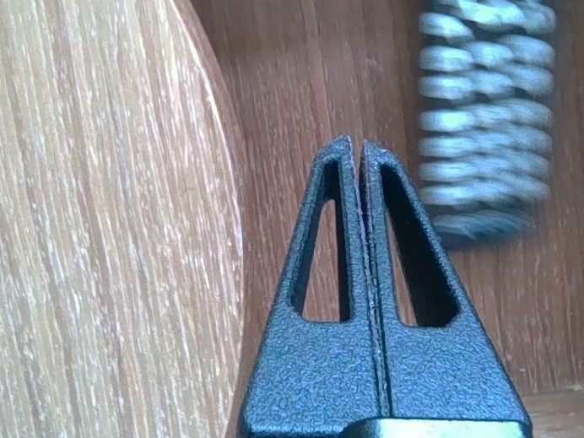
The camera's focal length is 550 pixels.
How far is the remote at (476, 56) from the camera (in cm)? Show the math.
True size ≈ 5.6 cm
Endpoints: (419, 56), (554, 56)
Size in pixels = 554 - 419 = 135 px
Distance from the camera = focal length · true size / size in pixels = 550 · 5.6 / 135 = 22.8 cm
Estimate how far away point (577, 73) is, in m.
0.246
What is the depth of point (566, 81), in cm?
24.7
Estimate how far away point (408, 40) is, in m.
0.252
